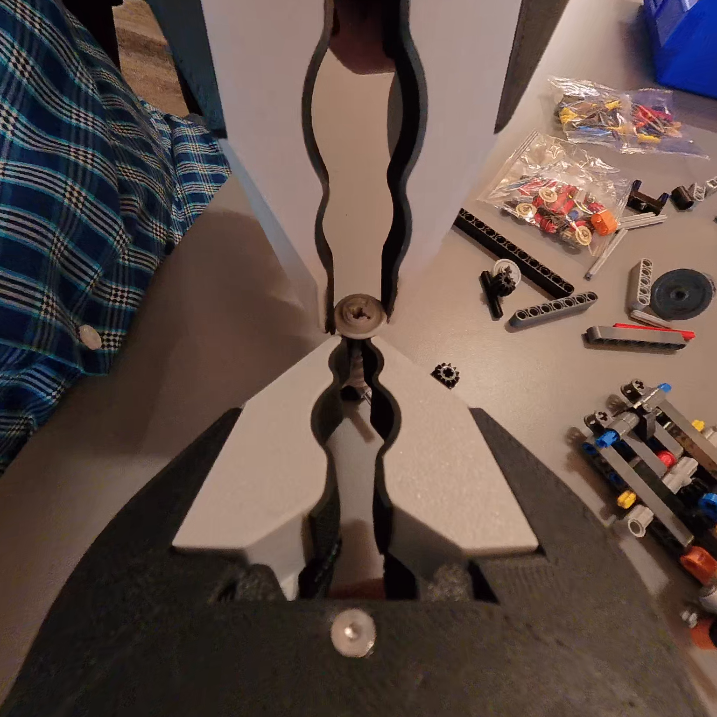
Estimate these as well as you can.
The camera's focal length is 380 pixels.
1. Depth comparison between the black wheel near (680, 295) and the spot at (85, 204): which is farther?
black wheel near (680, 295)
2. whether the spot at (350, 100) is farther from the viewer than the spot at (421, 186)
Yes
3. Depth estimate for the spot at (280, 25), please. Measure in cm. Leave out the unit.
8.0
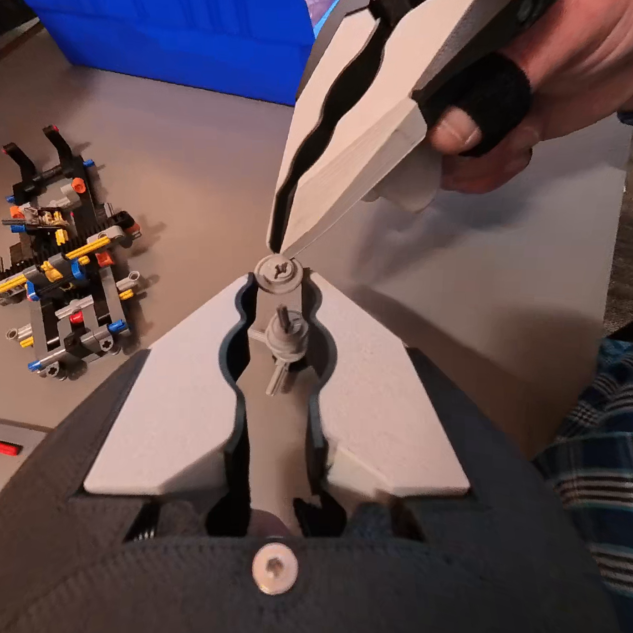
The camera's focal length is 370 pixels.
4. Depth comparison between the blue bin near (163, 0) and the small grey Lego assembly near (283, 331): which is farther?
blue bin
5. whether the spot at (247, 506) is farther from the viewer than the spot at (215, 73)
No
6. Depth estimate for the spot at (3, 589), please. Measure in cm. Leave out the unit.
4.6
